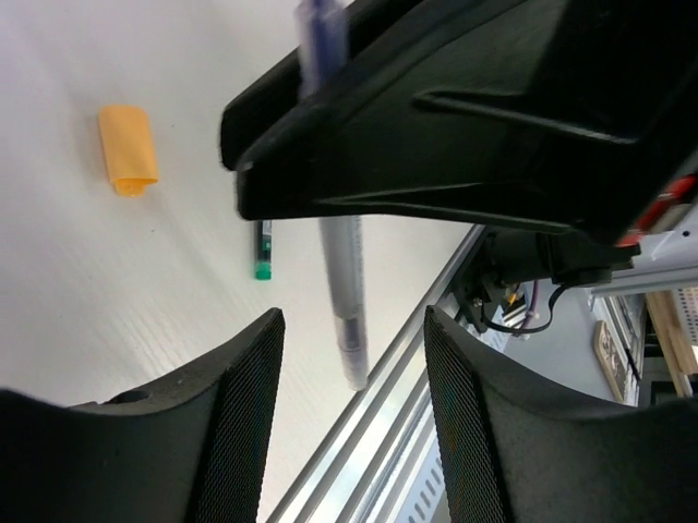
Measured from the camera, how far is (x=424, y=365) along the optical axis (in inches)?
15.03

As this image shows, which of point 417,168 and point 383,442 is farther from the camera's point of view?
point 383,442

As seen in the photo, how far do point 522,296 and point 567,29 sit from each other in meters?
0.506

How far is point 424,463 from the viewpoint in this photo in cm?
35.6

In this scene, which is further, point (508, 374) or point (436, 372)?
point (436, 372)

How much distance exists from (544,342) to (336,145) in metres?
0.583

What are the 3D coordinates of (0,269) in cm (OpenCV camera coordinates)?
(-15.4, 0.3, 18.3)

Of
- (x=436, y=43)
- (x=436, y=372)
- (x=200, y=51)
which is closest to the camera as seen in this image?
(x=436, y=43)

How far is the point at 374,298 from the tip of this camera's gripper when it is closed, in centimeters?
20.4

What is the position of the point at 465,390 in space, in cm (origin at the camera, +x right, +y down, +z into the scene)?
(2.3, 2.7, 9.1)

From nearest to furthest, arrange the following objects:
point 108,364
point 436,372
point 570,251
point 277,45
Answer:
point 436,372 → point 108,364 → point 277,45 → point 570,251

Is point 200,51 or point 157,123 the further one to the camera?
point 200,51

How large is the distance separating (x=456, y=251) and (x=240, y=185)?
0.407 metres

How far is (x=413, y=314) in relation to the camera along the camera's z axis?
0.386 metres

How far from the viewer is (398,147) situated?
0.085 m

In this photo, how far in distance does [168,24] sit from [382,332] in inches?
10.35

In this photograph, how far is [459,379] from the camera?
9.7 cm

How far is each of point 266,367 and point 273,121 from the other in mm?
67

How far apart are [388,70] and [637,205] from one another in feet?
0.205

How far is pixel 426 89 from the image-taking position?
7.8cm

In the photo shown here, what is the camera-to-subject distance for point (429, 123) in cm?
8.4

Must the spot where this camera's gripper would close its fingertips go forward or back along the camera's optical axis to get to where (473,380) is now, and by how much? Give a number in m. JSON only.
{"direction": "back", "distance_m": 0.063}

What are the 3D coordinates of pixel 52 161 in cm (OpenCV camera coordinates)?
(-14.6, -4.9, 20.4)

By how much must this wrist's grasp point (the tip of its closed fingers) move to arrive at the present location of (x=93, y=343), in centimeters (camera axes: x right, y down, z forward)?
(-12.4, 2.0, 5.3)

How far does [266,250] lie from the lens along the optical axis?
0.275 m

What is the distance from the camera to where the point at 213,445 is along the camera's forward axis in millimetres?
78

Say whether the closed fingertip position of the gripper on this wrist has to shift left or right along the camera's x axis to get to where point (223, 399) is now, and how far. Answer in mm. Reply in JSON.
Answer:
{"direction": "left", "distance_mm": 24}
